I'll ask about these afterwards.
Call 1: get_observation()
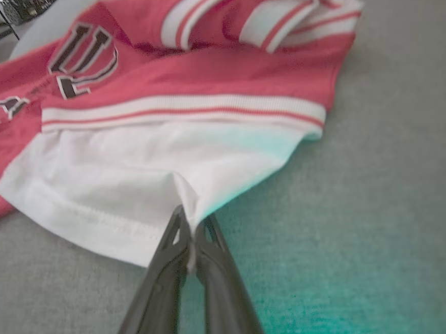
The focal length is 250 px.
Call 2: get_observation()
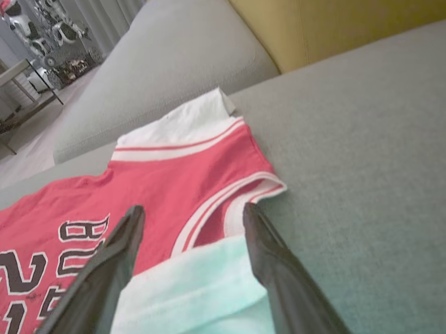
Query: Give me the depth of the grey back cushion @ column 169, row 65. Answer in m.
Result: 0.58 meters.
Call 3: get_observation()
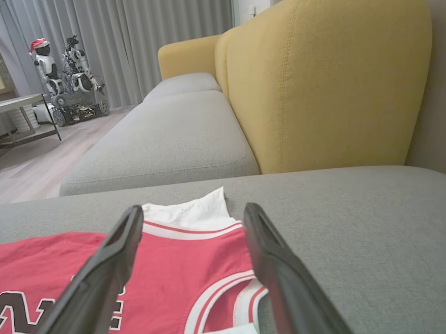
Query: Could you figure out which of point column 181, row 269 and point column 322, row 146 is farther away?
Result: Point column 322, row 146.
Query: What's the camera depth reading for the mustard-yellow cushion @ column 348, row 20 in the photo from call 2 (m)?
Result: 0.40 meters.
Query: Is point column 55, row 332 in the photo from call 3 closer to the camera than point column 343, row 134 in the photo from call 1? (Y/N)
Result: Y.
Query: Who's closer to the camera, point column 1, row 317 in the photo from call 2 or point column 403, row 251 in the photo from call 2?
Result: Point column 403, row 251 in the photo from call 2.
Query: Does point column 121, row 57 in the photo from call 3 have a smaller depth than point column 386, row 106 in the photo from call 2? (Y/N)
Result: N.
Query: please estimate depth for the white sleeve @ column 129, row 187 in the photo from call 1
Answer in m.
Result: 0.11 meters.
